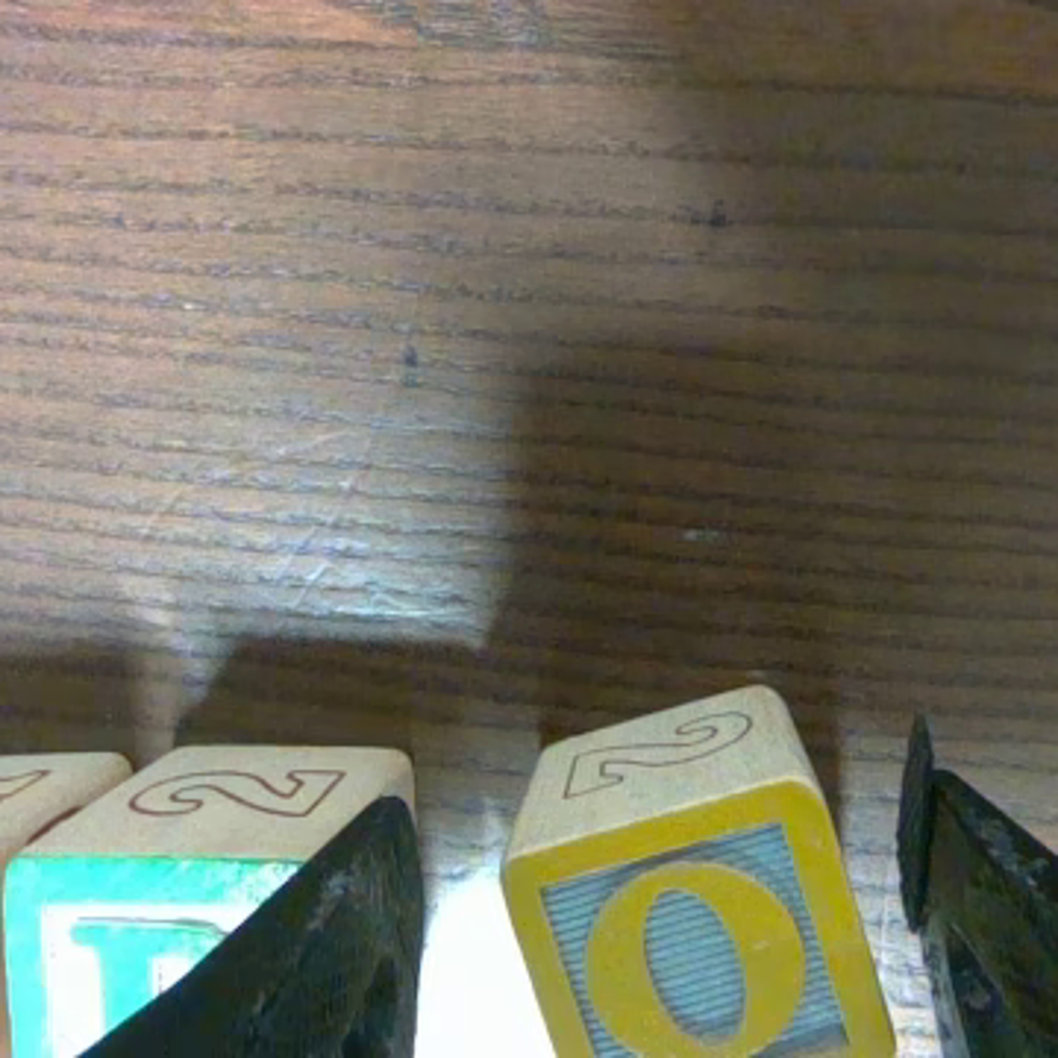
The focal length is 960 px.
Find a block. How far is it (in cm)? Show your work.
Pixel: (674, 880)
Opposite edges: (525, 954), (842, 864)
Size in pixels = √((842 − 525)² + (954 − 864)²) = 330 px
Real size ≈ 2.9 cm
Distance from the camera = focal length × real size / size in pixels = 960 × 2.9 / 330 = 8.4 cm
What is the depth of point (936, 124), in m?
0.10
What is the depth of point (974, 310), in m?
0.11
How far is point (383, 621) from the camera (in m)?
0.11
